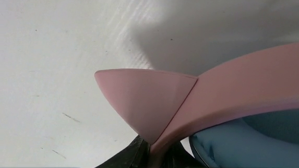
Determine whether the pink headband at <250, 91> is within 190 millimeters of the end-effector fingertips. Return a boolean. true
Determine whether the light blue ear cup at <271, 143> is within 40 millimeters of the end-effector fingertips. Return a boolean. false
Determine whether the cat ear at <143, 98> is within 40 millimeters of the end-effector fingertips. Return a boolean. false
